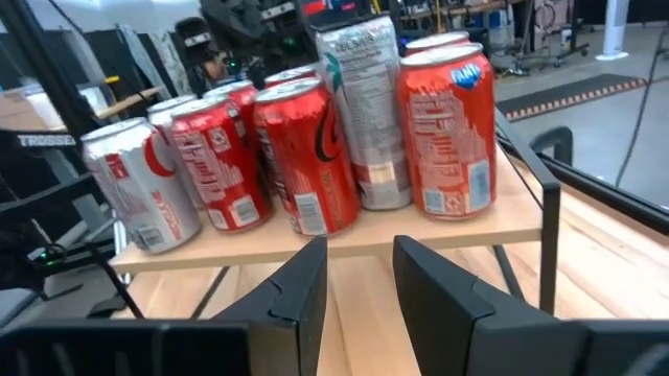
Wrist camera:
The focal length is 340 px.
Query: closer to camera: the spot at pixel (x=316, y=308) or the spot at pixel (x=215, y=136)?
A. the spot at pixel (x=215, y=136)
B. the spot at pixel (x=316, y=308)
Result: B
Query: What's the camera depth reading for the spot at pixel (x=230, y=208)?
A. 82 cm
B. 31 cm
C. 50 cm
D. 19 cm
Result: B
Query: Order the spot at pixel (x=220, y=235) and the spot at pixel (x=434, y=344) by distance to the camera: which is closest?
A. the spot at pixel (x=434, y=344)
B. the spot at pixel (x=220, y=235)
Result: A
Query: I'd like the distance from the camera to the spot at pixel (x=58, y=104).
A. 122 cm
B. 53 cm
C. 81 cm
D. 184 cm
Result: B
